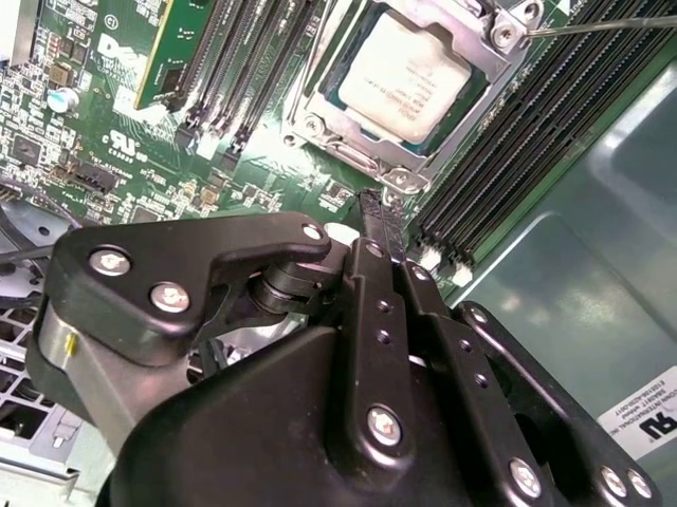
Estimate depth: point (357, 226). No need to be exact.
6in

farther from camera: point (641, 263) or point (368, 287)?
point (641, 263)

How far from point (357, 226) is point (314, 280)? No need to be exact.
2in

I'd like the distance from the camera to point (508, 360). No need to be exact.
4in

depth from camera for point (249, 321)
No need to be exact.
5in

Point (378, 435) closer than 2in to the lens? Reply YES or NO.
NO

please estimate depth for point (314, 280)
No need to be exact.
5in

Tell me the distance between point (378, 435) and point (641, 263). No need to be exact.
5in

